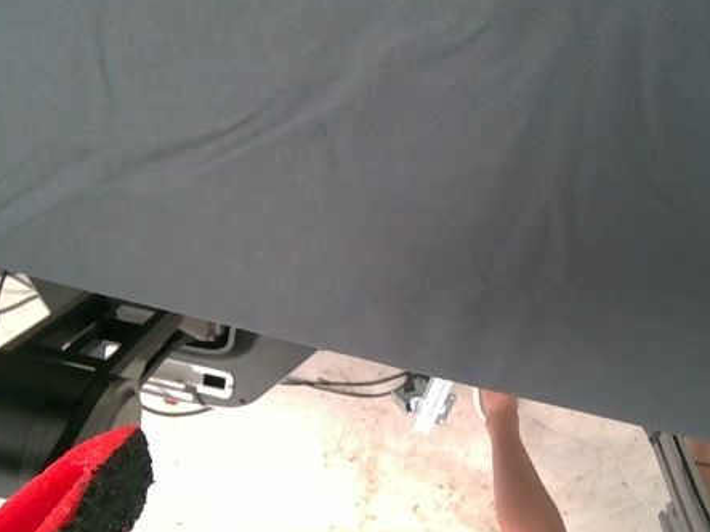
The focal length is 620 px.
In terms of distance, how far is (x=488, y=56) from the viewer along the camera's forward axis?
0.196 meters

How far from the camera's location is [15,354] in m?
0.535

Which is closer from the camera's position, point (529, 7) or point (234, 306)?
point (529, 7)

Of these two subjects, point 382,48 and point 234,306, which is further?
point 234,306

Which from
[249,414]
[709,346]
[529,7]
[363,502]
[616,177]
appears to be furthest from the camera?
[363,502]

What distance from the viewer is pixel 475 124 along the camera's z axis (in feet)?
0.680

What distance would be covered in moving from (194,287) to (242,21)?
104 millimetres

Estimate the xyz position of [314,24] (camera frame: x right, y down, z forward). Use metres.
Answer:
(-0.012, -0.075, 0.198)

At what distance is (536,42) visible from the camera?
0.192 meters

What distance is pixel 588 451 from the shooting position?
1421 millimetres

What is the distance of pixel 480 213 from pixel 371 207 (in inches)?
1.56

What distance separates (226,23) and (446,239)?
10.4 cm

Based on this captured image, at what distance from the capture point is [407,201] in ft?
0.735

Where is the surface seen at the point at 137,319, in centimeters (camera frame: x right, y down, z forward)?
(-26.5, 6.6, 76.8)

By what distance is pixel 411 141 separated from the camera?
0.213 m

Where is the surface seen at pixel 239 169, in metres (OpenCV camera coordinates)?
(-0.041, -0.034, 0.225)

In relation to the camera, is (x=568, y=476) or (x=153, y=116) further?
(x=568, y=476)

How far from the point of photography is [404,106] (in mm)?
207

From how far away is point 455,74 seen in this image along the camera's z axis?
7.88 inches

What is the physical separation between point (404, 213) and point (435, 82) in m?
0.048

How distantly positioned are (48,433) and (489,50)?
0.452m

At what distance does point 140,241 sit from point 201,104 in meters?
0.062

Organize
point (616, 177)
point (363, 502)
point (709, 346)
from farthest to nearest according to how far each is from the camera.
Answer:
1. point (363, 502)
2. point (709, 346)
3. point (616, 177)
